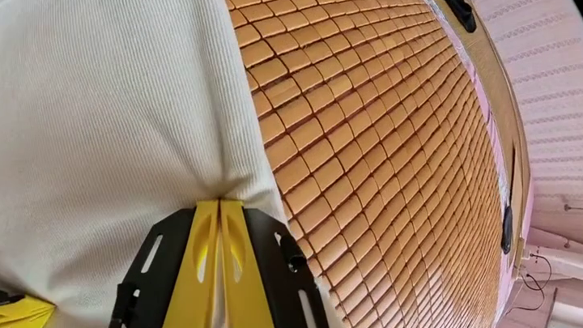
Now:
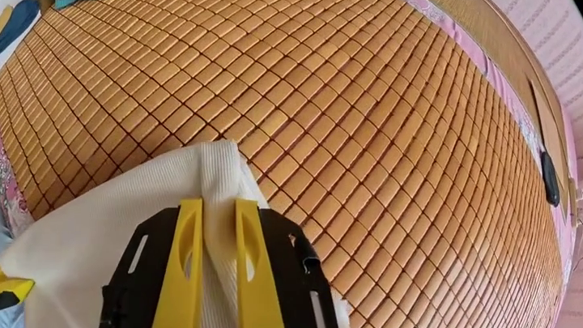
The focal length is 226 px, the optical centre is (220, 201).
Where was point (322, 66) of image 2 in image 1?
[383, 54]
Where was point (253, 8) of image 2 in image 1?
out of view
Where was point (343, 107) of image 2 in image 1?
[394, 99]
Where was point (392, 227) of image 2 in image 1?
[407, 223]
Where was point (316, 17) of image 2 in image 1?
[382, 9]
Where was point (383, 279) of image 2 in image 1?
[391, 269]
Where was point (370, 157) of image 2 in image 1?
[405, 154]
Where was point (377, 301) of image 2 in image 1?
[383, 289]
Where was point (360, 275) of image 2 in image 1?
[378, 262]
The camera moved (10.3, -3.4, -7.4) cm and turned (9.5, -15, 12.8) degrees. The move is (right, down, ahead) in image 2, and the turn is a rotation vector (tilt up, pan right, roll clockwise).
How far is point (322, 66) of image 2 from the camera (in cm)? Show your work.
In image 1: (383, 54)
Lens distortion: too large to triangulate
Depth ~ 30.2 cm
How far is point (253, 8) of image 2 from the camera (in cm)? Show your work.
In image 1: out of view, so can't triangulate
Depth ~ 33.2 cm
